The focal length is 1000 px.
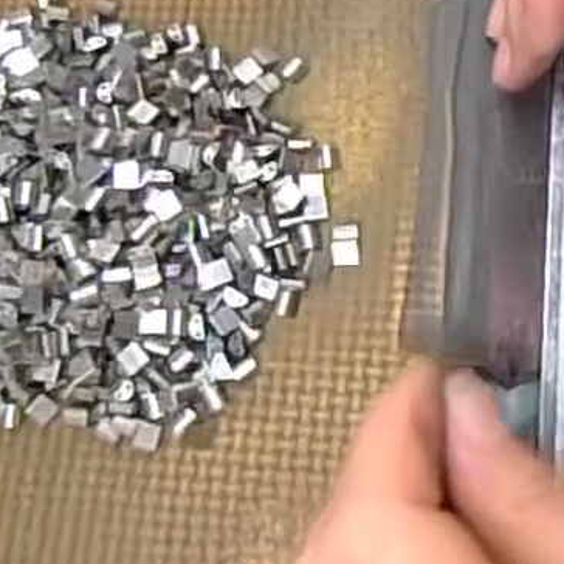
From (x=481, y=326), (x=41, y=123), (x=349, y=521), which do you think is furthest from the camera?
(x=41, y=123)

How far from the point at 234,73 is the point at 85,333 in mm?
80

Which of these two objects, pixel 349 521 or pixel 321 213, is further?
pixel 321 213

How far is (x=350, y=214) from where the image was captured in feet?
0.85

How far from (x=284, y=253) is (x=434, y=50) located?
0.228 ft

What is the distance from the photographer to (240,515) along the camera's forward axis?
0.824 ft

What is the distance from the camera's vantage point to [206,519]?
0.25 metres

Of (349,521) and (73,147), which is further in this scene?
(73,147)

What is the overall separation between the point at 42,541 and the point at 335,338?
0.09 metres

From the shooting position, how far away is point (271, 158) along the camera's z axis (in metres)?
0.26

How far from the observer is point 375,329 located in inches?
9.91

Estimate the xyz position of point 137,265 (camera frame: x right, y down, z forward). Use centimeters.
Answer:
(-3.6, -0.4, 25.6)

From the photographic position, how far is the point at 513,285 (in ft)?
0.81

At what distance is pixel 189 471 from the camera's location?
256 millimetres

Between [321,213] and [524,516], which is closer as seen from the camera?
[524,516]

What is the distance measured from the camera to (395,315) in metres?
0.25

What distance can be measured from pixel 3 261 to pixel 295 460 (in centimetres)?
8.9

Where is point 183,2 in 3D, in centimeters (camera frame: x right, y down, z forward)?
(-2.8, -8.0, 28.6)

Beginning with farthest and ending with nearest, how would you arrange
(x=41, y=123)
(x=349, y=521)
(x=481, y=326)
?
(x=41, y=123) > (x=481, y=326) > (x=349, y=521)

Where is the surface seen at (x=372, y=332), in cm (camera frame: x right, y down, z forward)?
(2.3, 1.3, 25.2)

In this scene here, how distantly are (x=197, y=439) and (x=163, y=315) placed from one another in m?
0.03

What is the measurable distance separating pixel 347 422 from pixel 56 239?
0.09 meters

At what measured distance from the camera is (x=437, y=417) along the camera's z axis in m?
0.18
